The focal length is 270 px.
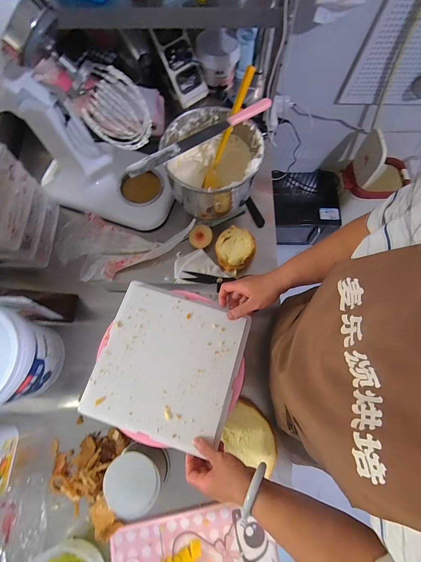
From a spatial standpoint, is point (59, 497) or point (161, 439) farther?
point (59, 497)

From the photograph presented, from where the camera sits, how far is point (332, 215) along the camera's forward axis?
50.21 inches

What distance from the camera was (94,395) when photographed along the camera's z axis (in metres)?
0.496

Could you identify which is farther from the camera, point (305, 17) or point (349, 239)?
point (305, 17)

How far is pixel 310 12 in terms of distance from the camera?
727 millimetres

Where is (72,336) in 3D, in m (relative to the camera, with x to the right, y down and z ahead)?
(-0.411, 0.166, 0.799)

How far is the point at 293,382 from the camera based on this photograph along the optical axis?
0.353 meters

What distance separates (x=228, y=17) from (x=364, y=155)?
2.678 feet

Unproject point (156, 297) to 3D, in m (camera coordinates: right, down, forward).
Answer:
(-0.113, 0.035, 0.556)

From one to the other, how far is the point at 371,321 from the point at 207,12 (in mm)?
741

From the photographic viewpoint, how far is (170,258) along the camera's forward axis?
0.744 m

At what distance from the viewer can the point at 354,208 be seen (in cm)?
125.9

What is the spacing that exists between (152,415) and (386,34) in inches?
48.23

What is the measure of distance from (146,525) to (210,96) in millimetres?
1158

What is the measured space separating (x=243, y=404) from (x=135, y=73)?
1.000 meters

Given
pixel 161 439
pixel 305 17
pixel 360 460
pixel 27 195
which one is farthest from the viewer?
pixel 305 17

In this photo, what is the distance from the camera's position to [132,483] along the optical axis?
494 mm

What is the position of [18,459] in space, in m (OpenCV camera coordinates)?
(-0.427, 0.396, 0.595)

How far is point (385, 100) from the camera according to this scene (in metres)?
1.007

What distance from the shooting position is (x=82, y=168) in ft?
2.263

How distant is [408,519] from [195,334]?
37.5cm

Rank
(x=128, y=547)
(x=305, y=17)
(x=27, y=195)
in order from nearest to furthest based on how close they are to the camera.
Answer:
(x=128, y=547), (x=27, y=195), (x=305, y=17)

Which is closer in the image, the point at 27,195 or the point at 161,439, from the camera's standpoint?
the point at 161,439
